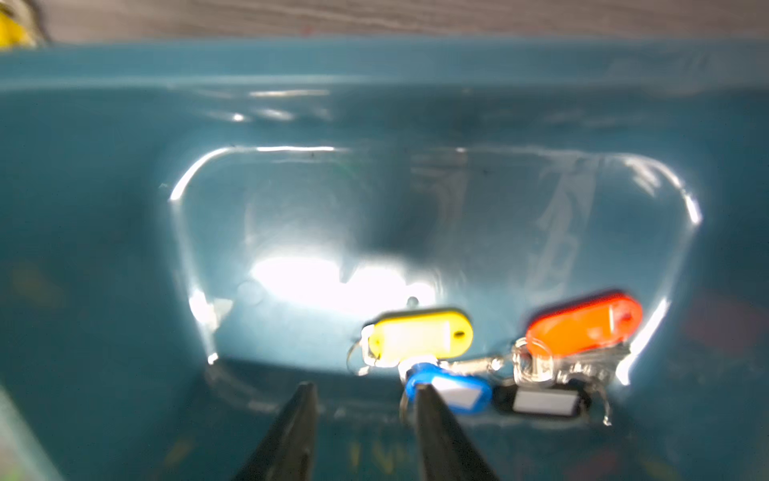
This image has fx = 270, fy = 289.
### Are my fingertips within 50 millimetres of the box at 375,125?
no

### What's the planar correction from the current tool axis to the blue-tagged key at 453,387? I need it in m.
right: 0.041 metres, down: 0.038 metres

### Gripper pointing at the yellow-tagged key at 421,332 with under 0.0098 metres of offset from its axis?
no

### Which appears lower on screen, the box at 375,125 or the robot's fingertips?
the robot's fingertips

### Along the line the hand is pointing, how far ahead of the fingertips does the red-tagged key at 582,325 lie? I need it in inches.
~1.3 inches

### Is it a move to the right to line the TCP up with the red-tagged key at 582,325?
yes

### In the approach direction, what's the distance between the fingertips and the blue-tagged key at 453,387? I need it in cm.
~3.1 centimetres

